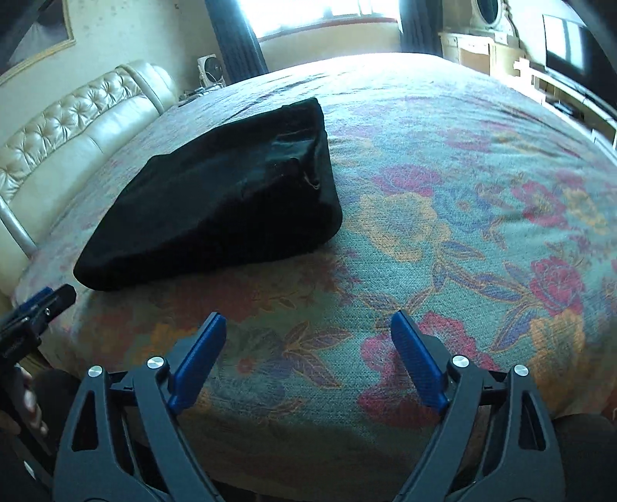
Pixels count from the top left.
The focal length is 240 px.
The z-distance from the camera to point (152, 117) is 1257 mm.
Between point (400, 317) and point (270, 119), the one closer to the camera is point (400, 317).
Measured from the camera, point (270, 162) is 191 mm away.
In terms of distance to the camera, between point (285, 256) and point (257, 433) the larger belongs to point (285, 256).
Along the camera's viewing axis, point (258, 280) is 191 mm out.
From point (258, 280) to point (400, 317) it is 119 mm.
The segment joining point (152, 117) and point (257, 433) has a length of 1925 mm.
